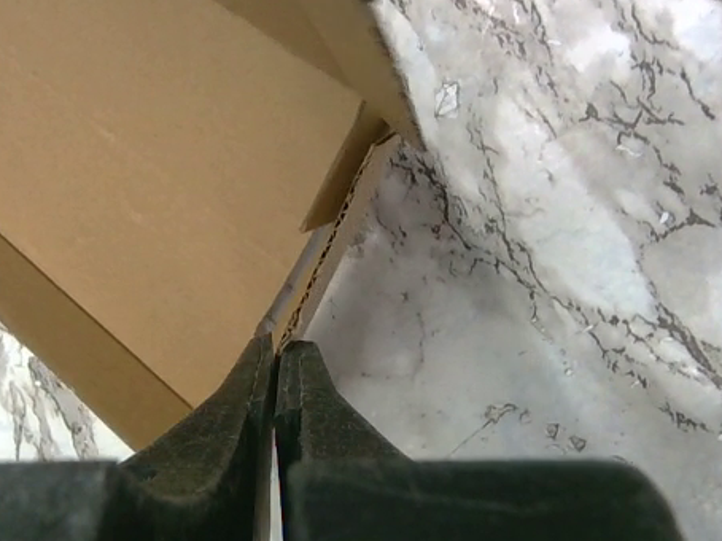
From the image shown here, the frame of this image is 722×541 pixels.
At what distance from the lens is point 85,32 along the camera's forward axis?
0.697 feet

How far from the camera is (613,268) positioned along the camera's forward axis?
0.188 m

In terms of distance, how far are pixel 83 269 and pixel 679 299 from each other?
7.85 inches

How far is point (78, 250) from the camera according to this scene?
228 millimetres

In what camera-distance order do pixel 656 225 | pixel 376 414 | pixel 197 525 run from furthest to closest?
pixel 376 414
pixel 656 225
pixel 197 525

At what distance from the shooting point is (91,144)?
22.0 cm

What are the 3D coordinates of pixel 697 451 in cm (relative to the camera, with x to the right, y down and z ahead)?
(9.3, 5.0, 18.0)

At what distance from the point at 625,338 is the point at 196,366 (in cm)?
13.8

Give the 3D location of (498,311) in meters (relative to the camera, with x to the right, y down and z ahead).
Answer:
(0.042, 0.013, 0.197)

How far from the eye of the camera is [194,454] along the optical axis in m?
0.079

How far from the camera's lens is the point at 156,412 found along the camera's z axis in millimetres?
210

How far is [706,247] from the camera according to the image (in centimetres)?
18.0

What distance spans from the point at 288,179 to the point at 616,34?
0.344 feet

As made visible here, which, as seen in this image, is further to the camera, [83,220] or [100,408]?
[83,220]

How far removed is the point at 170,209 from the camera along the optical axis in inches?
8.31

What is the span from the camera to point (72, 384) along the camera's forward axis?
0.204m

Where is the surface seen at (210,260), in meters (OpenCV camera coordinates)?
(-0.051, -0.003, 0.207)

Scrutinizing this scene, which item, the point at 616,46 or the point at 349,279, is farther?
the point at 349,279

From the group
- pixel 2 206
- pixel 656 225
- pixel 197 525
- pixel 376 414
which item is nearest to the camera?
pixel 197 525

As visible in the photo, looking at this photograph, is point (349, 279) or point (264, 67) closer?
point (264, 67)

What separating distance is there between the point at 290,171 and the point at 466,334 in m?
0.075

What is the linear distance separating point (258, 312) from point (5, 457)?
15.4 cm

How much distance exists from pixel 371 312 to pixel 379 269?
15 millimetres
